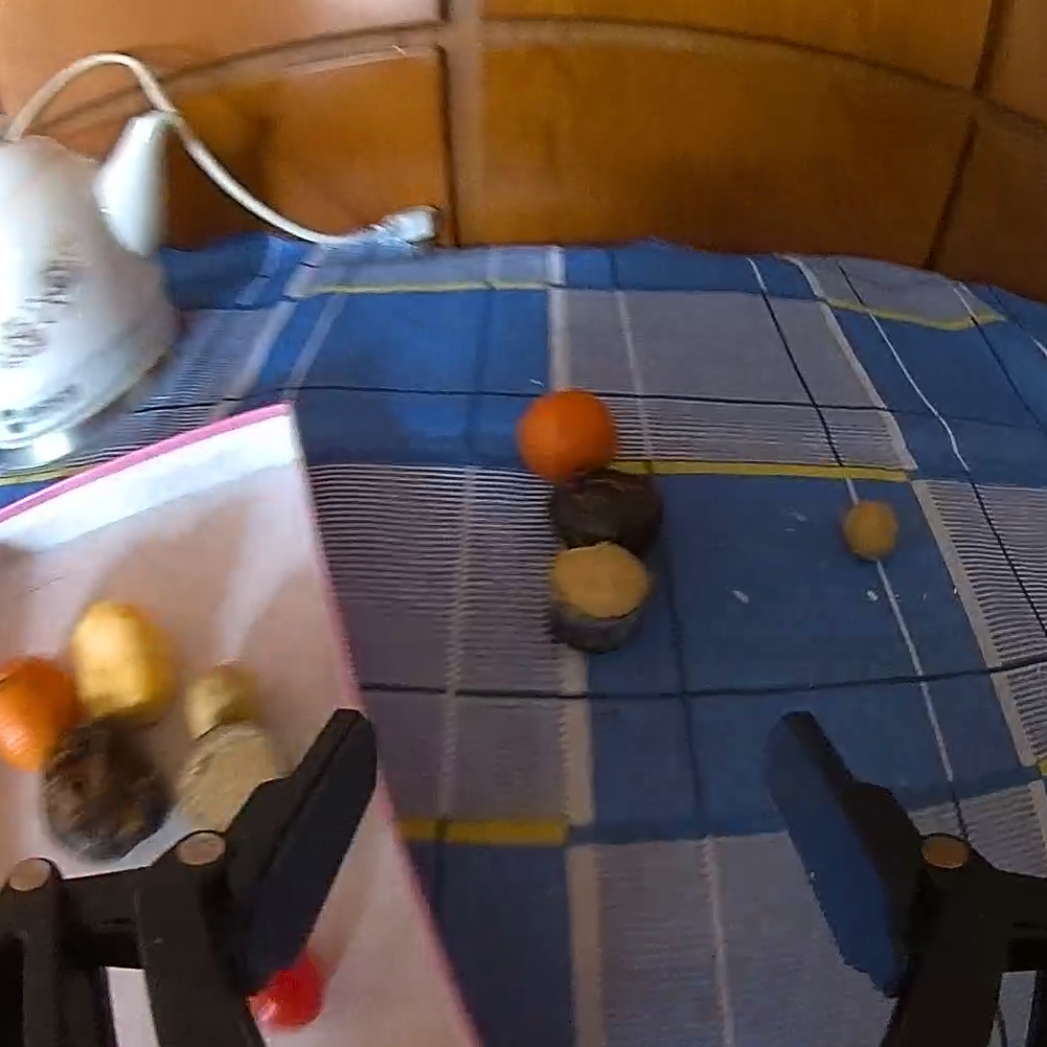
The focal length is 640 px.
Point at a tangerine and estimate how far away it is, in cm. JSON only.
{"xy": [567, 432], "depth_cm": 25.0}
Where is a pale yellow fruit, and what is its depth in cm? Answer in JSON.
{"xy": [119, 654], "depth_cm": 17.5}
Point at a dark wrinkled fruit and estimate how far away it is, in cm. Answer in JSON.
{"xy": [103, 791], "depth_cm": 14.5}
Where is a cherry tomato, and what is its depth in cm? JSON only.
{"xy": [294, 994], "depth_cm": 12.2}
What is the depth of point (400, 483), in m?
0.265
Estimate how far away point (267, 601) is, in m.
0.221
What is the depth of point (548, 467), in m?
0.256
